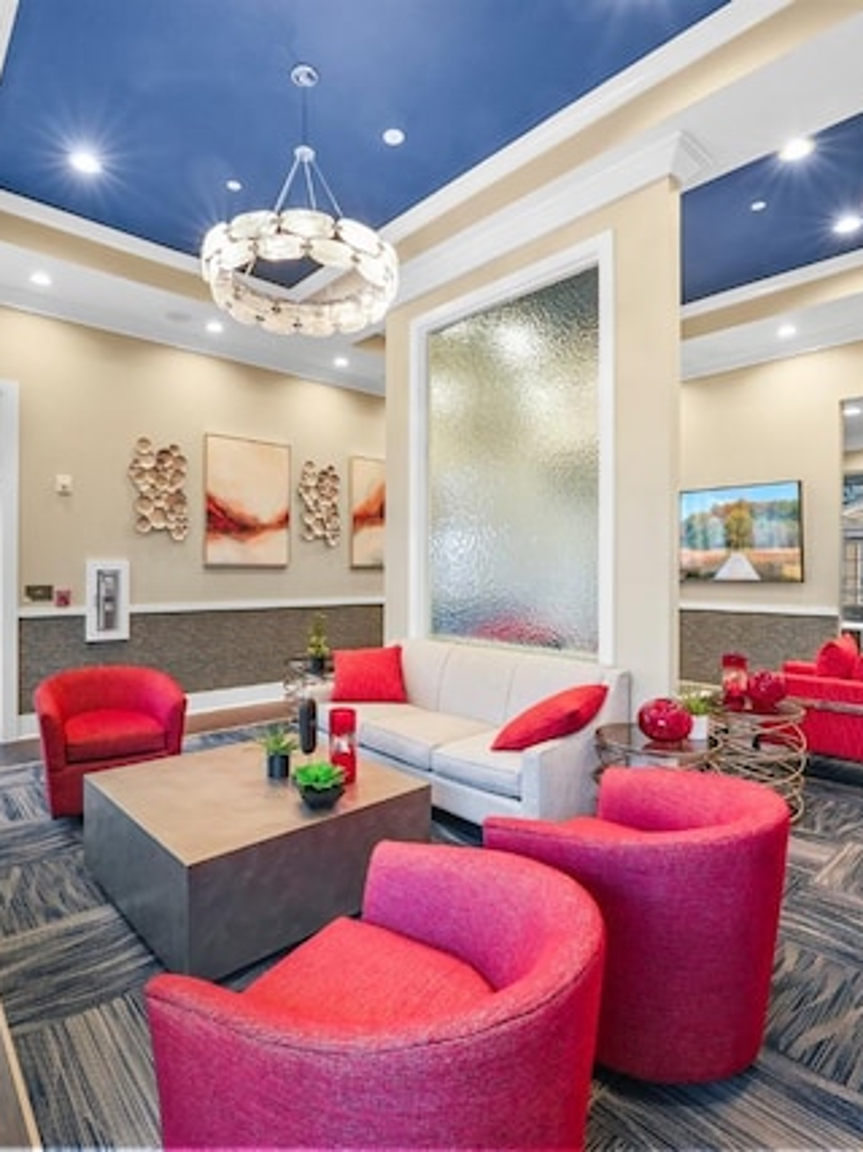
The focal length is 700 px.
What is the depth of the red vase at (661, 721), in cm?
283.4
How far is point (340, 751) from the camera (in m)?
2.861
